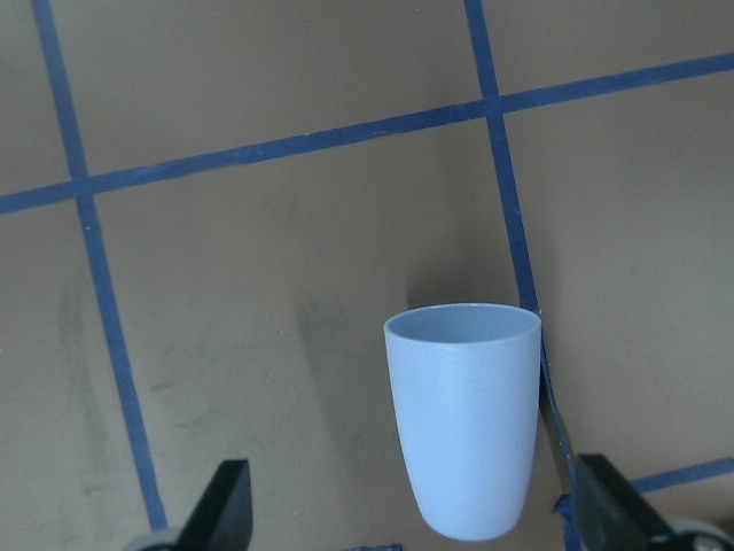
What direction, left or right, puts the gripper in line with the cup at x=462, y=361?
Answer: right
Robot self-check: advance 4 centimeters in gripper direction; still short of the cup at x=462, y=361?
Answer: yep
